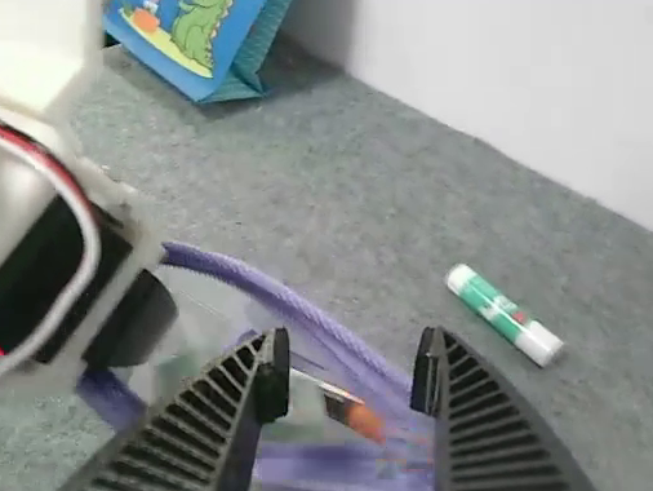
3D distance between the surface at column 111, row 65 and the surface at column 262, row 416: 54.5 cm
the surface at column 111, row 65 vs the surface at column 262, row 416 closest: the surface at column 262, row 416
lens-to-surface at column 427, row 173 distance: 47.5 cm
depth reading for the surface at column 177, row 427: 9.5 cm
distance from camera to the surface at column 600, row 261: 40.9 cm
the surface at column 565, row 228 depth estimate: 43.3 cm
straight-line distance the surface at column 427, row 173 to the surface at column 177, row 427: 40.5 cm
